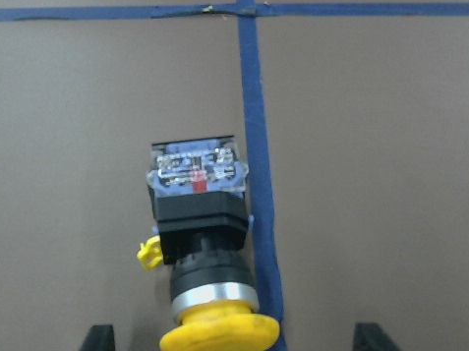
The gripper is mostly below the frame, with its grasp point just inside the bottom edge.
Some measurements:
[INFO] sideways and up-down TCP shift to the yellow-capped black push-button at (x=208, y=263): left by 0.009 m, up by 0.029 m
